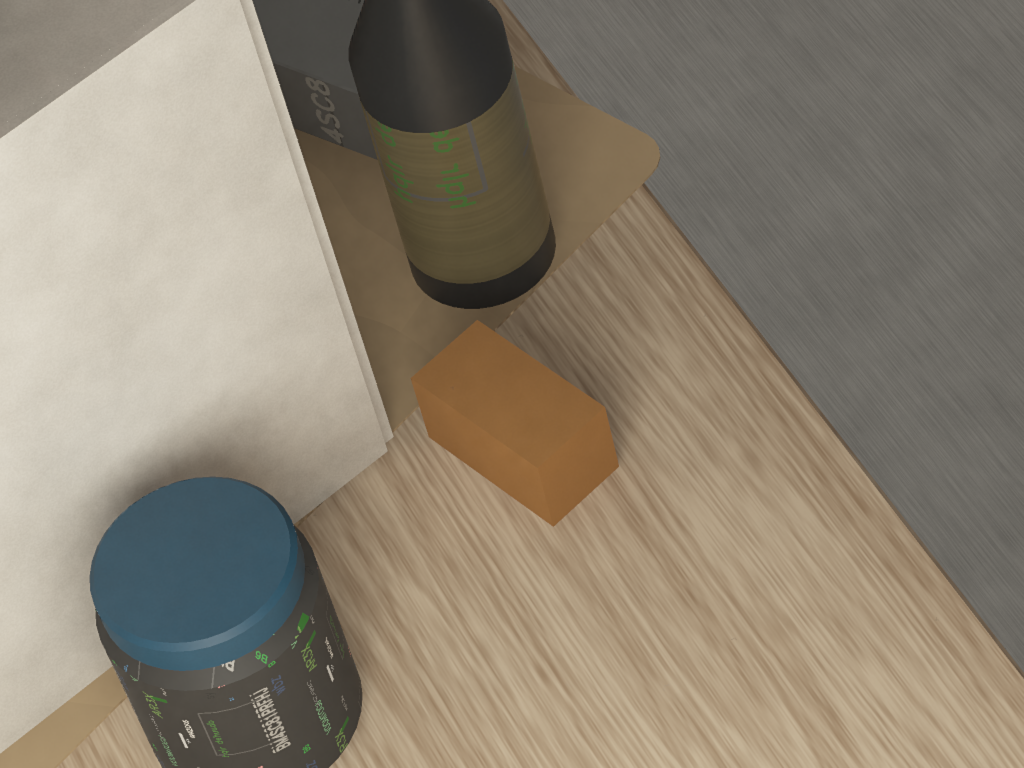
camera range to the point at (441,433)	117.6 cm
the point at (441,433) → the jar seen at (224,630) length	17.1 cm
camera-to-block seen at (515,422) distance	114.1 cm
